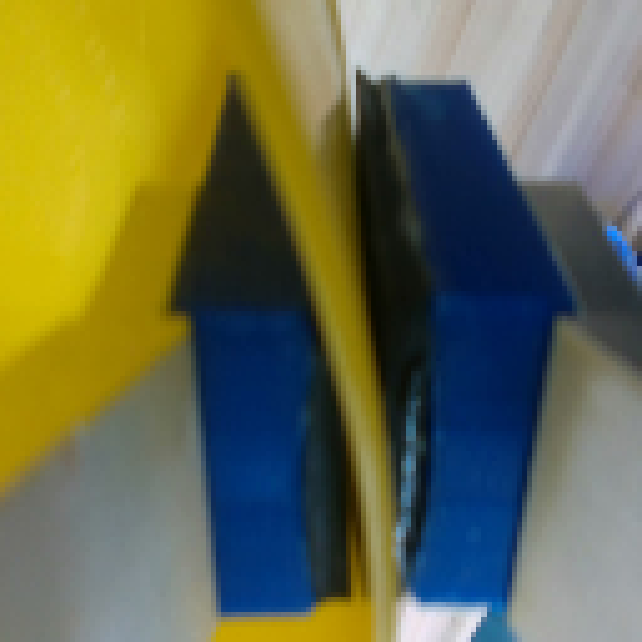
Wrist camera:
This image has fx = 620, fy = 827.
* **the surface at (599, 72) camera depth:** 612 millimeters
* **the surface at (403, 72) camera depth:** 593 millimeters
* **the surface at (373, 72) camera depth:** 590 millimeters
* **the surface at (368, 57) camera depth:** 584 millimeters
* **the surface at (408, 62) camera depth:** 589 millimeters
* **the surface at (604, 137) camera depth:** 641 millimeters
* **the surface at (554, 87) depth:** 614 millimeters
